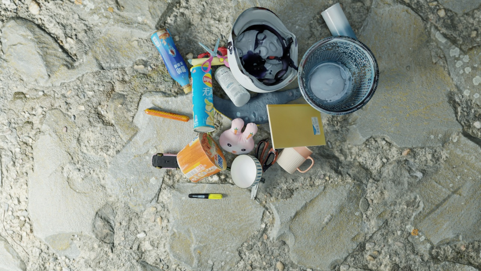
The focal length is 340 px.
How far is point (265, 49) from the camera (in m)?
1.015
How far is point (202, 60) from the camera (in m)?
1.122
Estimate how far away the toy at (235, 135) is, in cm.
115.6
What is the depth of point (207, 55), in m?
1.138
